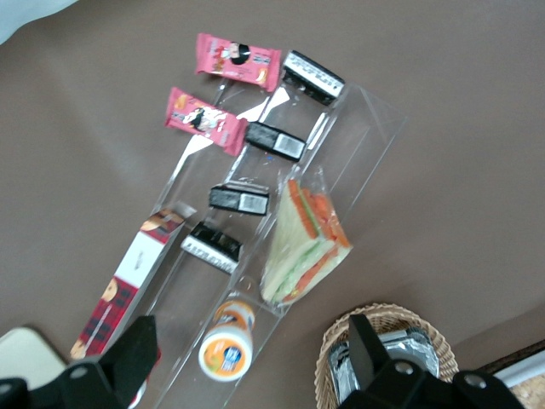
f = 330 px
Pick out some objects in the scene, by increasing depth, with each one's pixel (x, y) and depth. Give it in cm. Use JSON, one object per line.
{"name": "wrapped sandwich", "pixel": [309, 239], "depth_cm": 29.5}
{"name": "white orange plastic bottle", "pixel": [225, 354], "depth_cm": 33.8}
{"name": "small black box", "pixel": [278, 141], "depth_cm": 39.5}
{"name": "small black box", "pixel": [244, 200], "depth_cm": 40.5}
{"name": "small black box", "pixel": [216, 248], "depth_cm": 41.7}
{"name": "pink snack packet", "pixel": [225, 58], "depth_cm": 45.6}
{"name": "pink snack packet", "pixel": [186, 112], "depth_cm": 46.8}
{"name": "clear plastic tray", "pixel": [348, 138], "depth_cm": 53.4}
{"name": "wicker basket", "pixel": [383, 318], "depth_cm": 53.9}

